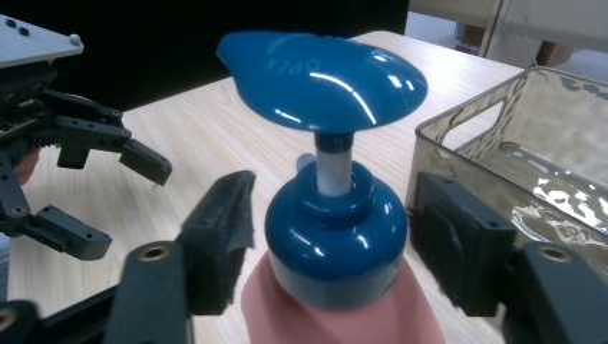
**What is the distance between the camera and the tray at (502,135)? Use a full sentence.**
In this image, the depth of the tray at (502,135) is roughly 0.291 meters.

**Is it the point at (539,179) or the point at (313,306) that's farther from the camera? Use a full sentence.**
In terms of distance to the camera, between the point at (539,179) and the point at (313,306) the larger belongs to the point at (539,179).

**Tell me the distance between the camera and the point at (366,197). Use a full sentence.**
The depth at the point at (366,197) is 0.074 meters.

**Find which of the point at (33,245) and the point at (349,155) lies farther from the camera. Use a full sentence.**
Out of the point at (33,245) and the point at (349,155), the one further from the camera is the point at (33,245).

**what is distance of the point at (227,314) to the camera
Use a full sentence.**
In this image, the depth of the point at (227,314) is roughly 0.196 meters.

**how far apart the point at (33,245) and the point at (366,197)
Use a full sentence.**
The actual distance between the point at (33,245) and the point at (366,197) is close to 0.292 meters.

**How much is the distance from the tray at (502,135) to the point at (349,155)? Use a full sentence.**
From the tray at (502,135) to the point at (349,155) it is 0.285 meters.

**Along the viewing direction, how far away is the point at (258,184)? Use a full sentence.**
The camera sees the point at (258,184) at a depth of 0.286 meters.

